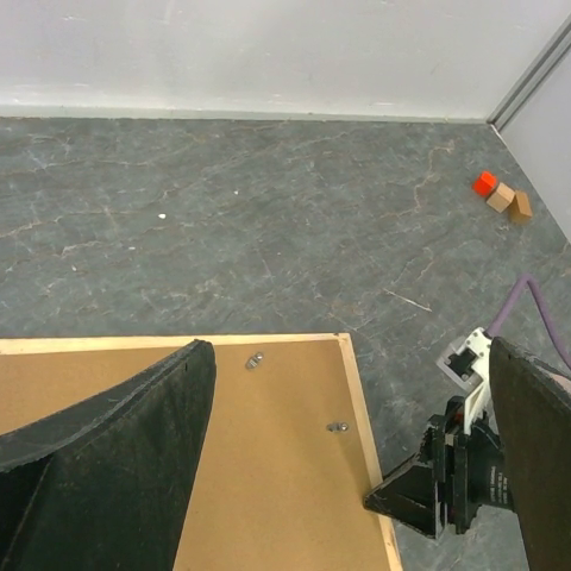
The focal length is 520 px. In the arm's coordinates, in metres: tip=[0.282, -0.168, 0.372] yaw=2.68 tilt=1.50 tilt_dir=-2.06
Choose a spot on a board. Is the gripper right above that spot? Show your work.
Board: at (287, 472)
Spot straight below the gripper: (188, 544)
Error right in the image ~ 0.080 m
Error up in the image ~ 0.066 m
Image right, in the arm's axes = (cos(yaw), sin(yaw)) = (cos(2.68), sin(2.68)) = (-0.895, 0.445)
Image up, in the arm's axes = (-sin(yaw), cos(yaw)) = (-0.445, -0.895)
Move = error right * image right + error up * image up = 0.080 * (-0.895, 0.445) + 0.066 * (-0.445, -0.895) = (-0.101, -0.023) m
New position = tip + move = (0.282, -0.168) + (-0.101, -0.023) = (0.181, -0.191) m
Distance to move = sqrt((-0.101)**2 + (-0.023)**2) = 0.104 m
Lined up (within 0.02 m)? 0.104 >= 0.02, so no
